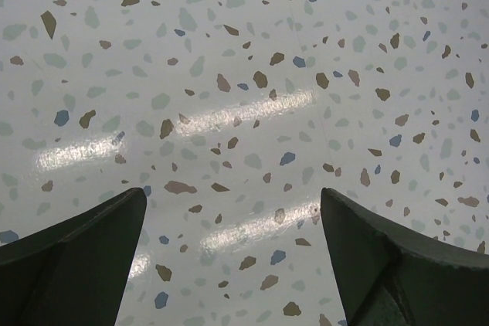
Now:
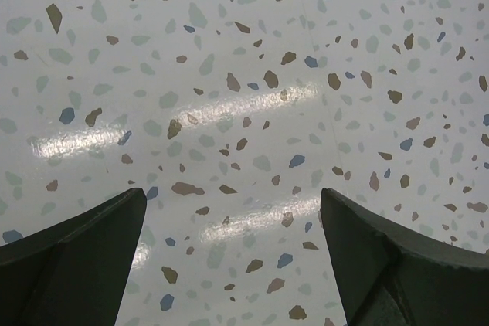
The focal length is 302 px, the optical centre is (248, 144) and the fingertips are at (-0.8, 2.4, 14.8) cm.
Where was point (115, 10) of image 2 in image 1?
[107, 16]
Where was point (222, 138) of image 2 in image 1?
[213, 137]
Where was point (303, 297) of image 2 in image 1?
[297, 294]
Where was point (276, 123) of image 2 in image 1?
[266, 121]
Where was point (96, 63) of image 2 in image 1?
[90, 67]
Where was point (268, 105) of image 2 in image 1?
[257, 104]
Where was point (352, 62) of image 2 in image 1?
[340, 61]
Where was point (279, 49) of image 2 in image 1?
[267, 50]
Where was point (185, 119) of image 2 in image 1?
[176, 119]
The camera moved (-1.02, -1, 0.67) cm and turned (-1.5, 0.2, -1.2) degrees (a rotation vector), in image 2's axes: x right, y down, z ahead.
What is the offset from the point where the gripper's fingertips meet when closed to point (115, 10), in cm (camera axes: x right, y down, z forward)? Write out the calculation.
Same point in image 1: (107, 16)
Lens distortion: small
Corrected for the turn = (107, 16) rotated by (1.5, -0.2, 1.2) degrees = (107, 3)
Shift in x = 107 - 115 = -8 px, too small to triangulate
Estimated depth ≈ 28.3 cm
Right of the camera ≈ -12.6 cm
Down from the camera ≈ -12.7 cm
Offset = (right, down, depth) - fingertips = (-12.6, -12.7, 28.3) - (-0.8, 2.4, 14.8) = (-11.8, -15.1, 13.5) cm
Between the fingers? no
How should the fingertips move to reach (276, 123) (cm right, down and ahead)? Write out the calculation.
Same point in image 1: (266, 121)
Lens distortion: small
Corrected for the turn = (266, 121) rotated by (1.5, -0.2, 1.2) degrees = (266, 113)
Shift in x = 266 - 276 = -10 px
Pixels from centre = 266 - 248 = 18 px
Depth = (focal length · move right - pixels from centre · move ahead) / shift = (302 · (-1.02) - 18 · 0.67) / (-10) = (-308.04 - 12.06) / (-10) = -320.1 / (-10) = 32.0 cm
Right of the camera = (x - centre x) · depth / focal length = (276 - 248) · 32.0 / 302 = 3.0 cm
Down from the camera = (y - centre y) · depth / focal length = (123 - 144) · 32.0 / 302 = -2.2 cm
Offset = (right, down, depth) - fingertips = (3.0, -2.2, 32.0) - (-0.8, 2.4, 14.8) = (3.8, -4.6, 17.2) cm
Between the fingers? no
